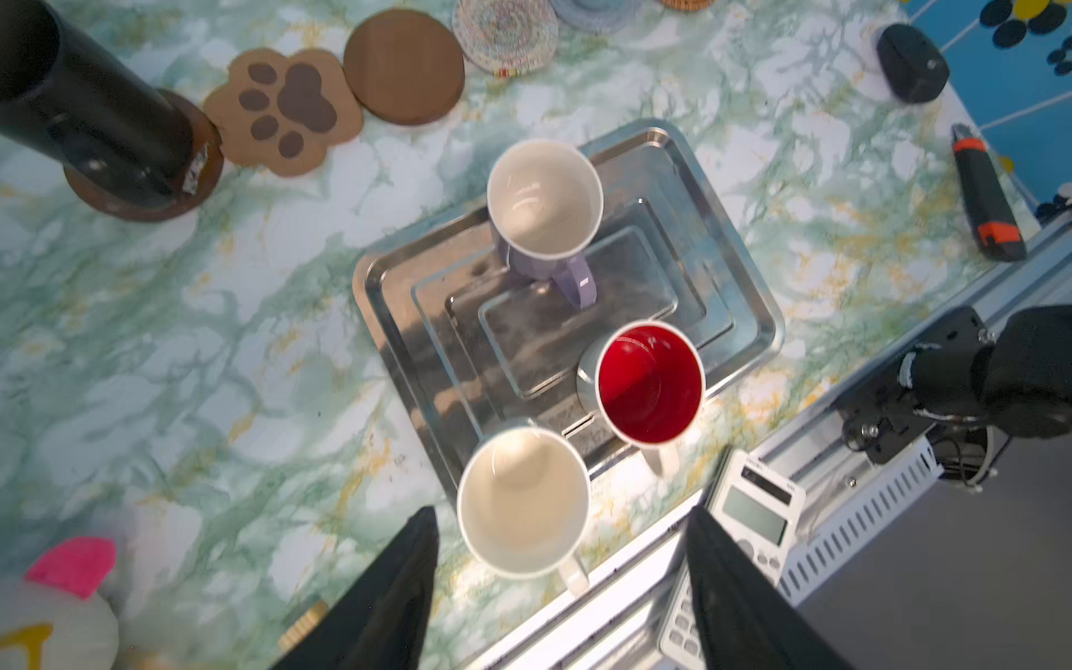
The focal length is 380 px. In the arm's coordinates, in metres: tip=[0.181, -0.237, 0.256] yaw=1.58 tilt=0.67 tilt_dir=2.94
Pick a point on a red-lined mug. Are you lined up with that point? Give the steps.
Red-lined mug: at (649, 383)
Spot straight below the gripper: (506, 429)
Offset right in the picture ≈ 0.129 m
Offset up in the picture ≈ 0.038 m
Picture right, in the arm's axes = (cos(yaw), sin(yaw)) = (cos(1.58), sin(1.58)) = (-0.009, 1.000)
Picture up, in the arm's axes = (-sin(yaw), cos(yaw)) = (-1.000, -0.009)
Move = offset right × picture right + offset up × picture up = 0.129 × (-0.009, 1.000) + 0.038 × (-1.000, -0.009) = (-0.039, 0.129) m
Goal = tip + move = (0.181, -0.237) + (-0.039, 0.129) = (0.142, -0.108) m
Length of the move = √((-0.039)² + 0.129²) = 0.135 m
Lined up (within 0.02 m)? 0.135 ≥ 0.02, so no
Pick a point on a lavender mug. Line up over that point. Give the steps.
Lavender mug: at (545, 197)
Spot straight below the gripper: (506, 429)
Offset right in the picture ≈ 0.028 m
Offset up in the picture ≈ 0.192 m
Picture right, in the arm's axes = (cos(yaw), sin(yaw)) = (cos(1.58), sin(1.58)) = (-0.009, 1.000)
Picture up, in the arm's axes = (-sin(yaw), cos(yaw)) = (-1.000, -0.009)
Move = offset right × picture right + offset up × picture up = 0.028 × (-0.009, 1.000) + 0.192 × (-1.000, -0.009) = (-0.192, 0.026) m
Goal = tip + move = (0.181, -0.237) + (-0.192, 0.026) = (-0.011, -0.211) m
Length of the move = √((-0.192)² + 0.026²) = 0.194 m
Lined up before moving (within 0.02 m)? 0.194 ≥ 0.02, so no
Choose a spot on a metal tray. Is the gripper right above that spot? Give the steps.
Metal tray: at (749, 301)
Spot straight below the gripper: (506, 429)
Offset right in the picture ≈ 0.239 m
Offset up in the picture ≈ 0.115 m
Picture right, in the arm's axes = (cos(yaw), sin(yaw)) = (cos(1.58), sin(1.58)) = (-0.009, 1.000)
Picture up, in the arm's axes = (-sin(yaw), cos(yaw)) = (-1.000, -0.009)
Move = offset right × picture right + offset up × picture up = 0.239 × (-0.009, 1.000) + 0.115 × (-1.000, -0.009) = (-0.117, 0.238) m
Goal = tip + move = (0.181, -0.237) + (-0.117, 0.238) = (0.064, 0.001) m
Length of the move = √((-0.117)² + 0.238²) = 0.265 m
Lined up (within 0.02 m)? 0.265 ≥ 0.02, so no
